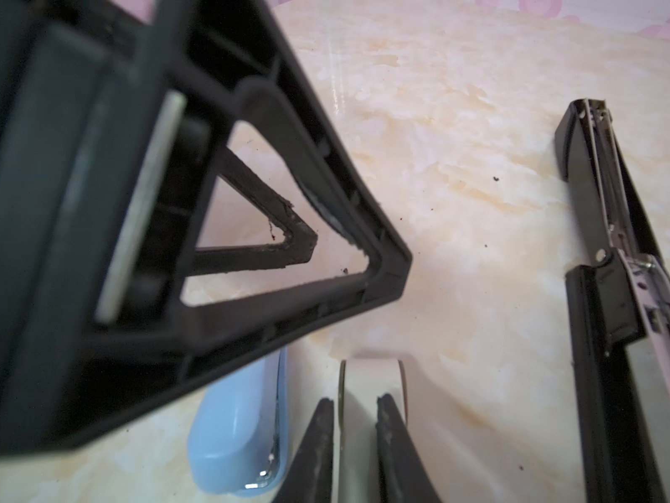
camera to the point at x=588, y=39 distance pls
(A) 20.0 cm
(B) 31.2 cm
B
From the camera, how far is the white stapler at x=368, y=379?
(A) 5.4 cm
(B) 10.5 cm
B
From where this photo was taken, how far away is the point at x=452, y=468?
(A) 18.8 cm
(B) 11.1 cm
B
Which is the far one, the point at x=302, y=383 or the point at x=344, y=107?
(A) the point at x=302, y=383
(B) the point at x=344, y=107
B
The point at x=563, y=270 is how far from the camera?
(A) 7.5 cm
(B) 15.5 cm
B
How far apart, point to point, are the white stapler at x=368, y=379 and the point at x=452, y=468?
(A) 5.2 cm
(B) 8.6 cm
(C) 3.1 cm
A
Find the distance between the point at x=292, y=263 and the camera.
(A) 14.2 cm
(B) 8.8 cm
A
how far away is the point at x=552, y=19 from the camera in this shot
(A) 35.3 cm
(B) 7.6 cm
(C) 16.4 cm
A
